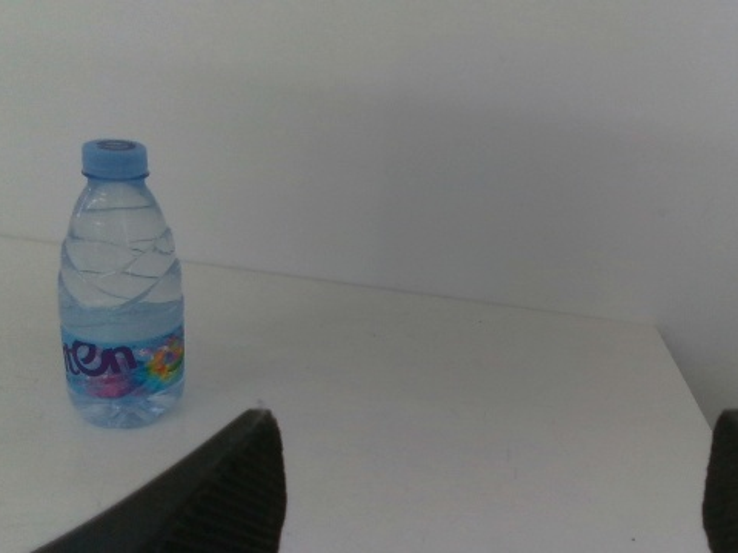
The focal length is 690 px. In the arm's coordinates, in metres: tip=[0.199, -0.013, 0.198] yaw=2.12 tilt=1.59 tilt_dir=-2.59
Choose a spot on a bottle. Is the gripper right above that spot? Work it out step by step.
Bottle: at (119, 291)
Spot straight below the gripper: below the image
Gap right in the image ≈ -0.183 m
Gap up in the image ≈ 0.253 m
Image right, in the arm's axes = (cos(yaw), sin(yaw)) = (cos(2.12), sin(2.12)) = (-0.522, 0.853)
Image up, in the arm's axes = (-sin(yaw), cos(yaw)) = (-0.853, -0.522)
Move = gap right × image right + gap up × image up = -0.183 × (-0.522, 0.853) + 0.253 × (-0.853, -0.522) = (-0.120, -0.288) m
Goal = tip + move = (0.199, -0.013) + (-0.120, -0.288) = (0.079, -0.301) m
Length of the move = √((-0.120)² + (-0.288)²) = 0.312 m
Lined up (within 0.02 m)? 0.312 ≥ 0.02, so no
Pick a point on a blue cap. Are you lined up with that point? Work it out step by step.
Blue cap: at (116, 162)
Spot straight below the gripper: below the image
Gap right in the image ≈ -0.188 m
Gap up in the image ≈ 0.263 m
Image right, in the arm's axes = (cos(yaw), sin(yaw)) = (cos(2.12), sin(2.12)) = (-0.522, 0.853)
Image up, in the arm's axes = (-sin(yaw), cos(yaw)) = (-0.853, -0.522)
Move = gap right × image right + gap up × image up = -0.188 × (-0.522, 0.853) + 0.263 × (-0.853, -0.522) = (-0.126, -0.298) m
Goal = tip + move = (0.199, -0.013) + (-0.126, -0.298) = (0.073, -0.311) m
Length of the move = √((-0.126)² + (-0.298)²) = 0.324 m
Lined up (within 0.02 m)? 0.324 ≥ 0.02, so no
